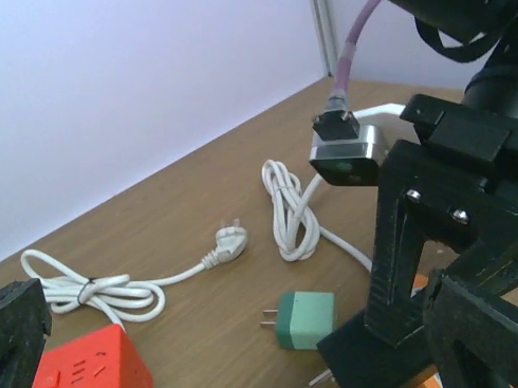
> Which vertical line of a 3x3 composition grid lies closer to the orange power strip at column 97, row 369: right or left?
left
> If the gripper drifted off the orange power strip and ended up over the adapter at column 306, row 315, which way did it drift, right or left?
right
